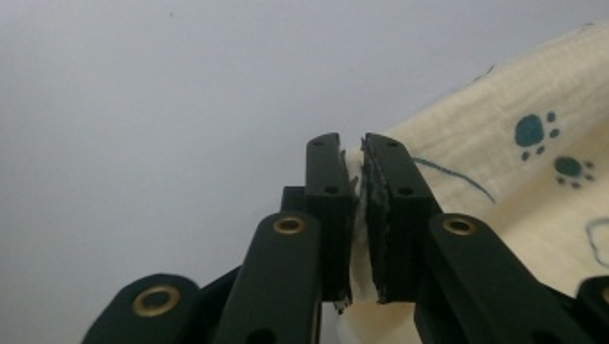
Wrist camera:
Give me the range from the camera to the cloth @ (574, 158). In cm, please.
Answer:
15 cm
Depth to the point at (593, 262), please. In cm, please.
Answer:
12 cm
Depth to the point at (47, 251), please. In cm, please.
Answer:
16 cm
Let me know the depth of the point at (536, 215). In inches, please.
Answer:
5 in
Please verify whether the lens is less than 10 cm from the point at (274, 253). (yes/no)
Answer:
Yes
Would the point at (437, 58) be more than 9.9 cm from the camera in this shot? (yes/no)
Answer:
Yes
